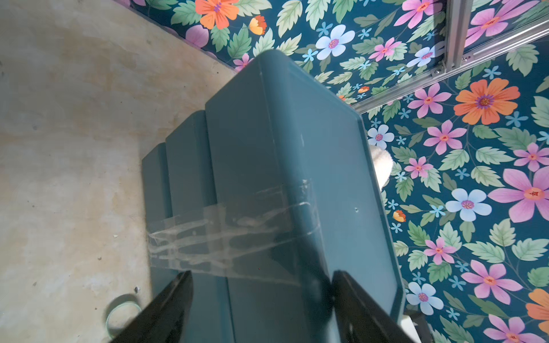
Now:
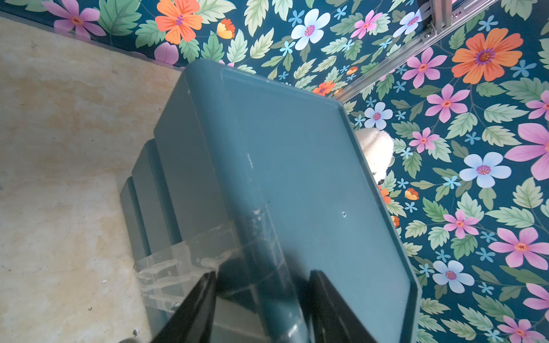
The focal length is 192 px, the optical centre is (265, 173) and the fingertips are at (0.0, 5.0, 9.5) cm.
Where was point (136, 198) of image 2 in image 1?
[166, 162]
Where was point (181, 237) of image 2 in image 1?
[217, 200]
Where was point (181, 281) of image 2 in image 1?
[208, 240]
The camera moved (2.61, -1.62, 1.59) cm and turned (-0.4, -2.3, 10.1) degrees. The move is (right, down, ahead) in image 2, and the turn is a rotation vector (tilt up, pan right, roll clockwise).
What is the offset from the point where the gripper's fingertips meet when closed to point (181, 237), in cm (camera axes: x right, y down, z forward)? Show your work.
Match in image 1: (217, 200)
Lens distortion: small
With the camera's turn undone = (217, 200) rotated by (0.4, 2.3, -10.1) degrees = (230, 206)
Shift in x = 230 - 181 = 49 px
Pixels from centre = 230 - 265 = -35 px
Depth = (focal length * move right - pixels from centre * move ahead) / shift = (192 * 2.61 - (-35) * 1.59) / 49 = (501.12 - (-55.65)) / 49 = 556.77 / 49 = 11.4 cm
Right of the camera ~ -5.0 cm
Down from the camera ~ 3.6 cm
Offset = (right, down, depth) - fingertips = (-5.0, 3.6, 11.4) - (0.0, 5.0, 9.5) = (-5.0, -1.4, 1.9) cm
Between the fingers? no
